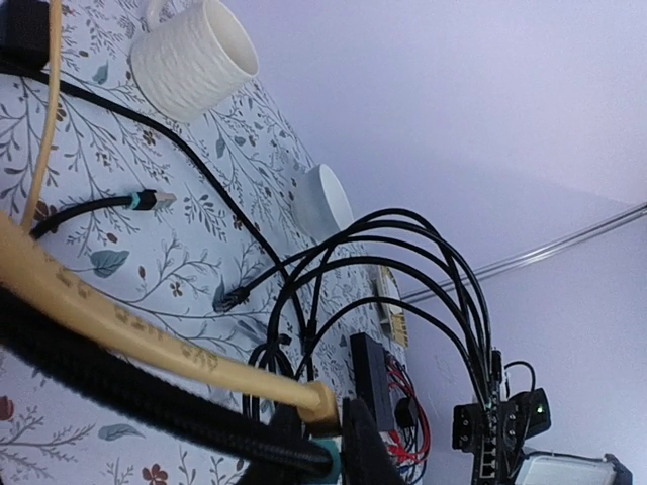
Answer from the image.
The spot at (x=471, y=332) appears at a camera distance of 26.0 cm.
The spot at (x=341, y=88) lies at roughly 57.4 cm from the camera.
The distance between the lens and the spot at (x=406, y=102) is 59.5 cm.
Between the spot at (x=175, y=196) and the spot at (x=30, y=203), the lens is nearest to the spot at (x=30, y=203).
